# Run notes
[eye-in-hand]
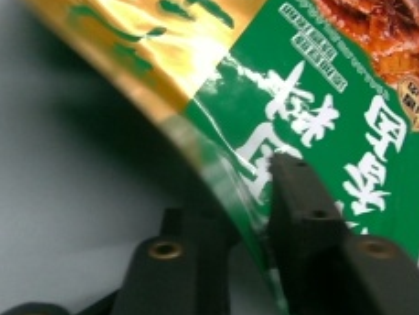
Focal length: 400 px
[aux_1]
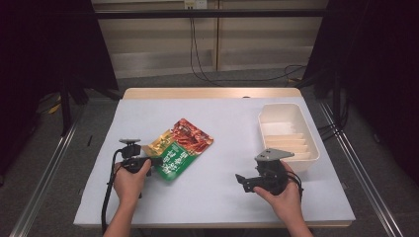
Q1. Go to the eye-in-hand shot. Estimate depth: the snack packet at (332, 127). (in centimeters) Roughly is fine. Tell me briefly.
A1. That's 14 centimeters.

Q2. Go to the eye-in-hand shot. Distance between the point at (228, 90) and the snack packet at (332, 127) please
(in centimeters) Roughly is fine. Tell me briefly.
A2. About 4 centimeters, straight-line.

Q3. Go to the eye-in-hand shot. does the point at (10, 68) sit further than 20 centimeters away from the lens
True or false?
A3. false

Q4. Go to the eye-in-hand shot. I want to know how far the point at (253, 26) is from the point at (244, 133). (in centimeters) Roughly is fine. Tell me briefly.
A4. Somewhere around 4 centimeters.

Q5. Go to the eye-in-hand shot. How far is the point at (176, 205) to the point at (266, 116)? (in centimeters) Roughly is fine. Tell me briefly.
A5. Around 5 centimeters, point to point.

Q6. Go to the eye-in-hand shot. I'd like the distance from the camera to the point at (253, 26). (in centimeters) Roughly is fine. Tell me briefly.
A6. Its depth is about 13 centimeters.

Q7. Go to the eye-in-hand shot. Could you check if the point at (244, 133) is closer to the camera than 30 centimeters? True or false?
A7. true

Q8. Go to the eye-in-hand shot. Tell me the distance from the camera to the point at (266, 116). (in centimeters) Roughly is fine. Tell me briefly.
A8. That's 13 centimeters.

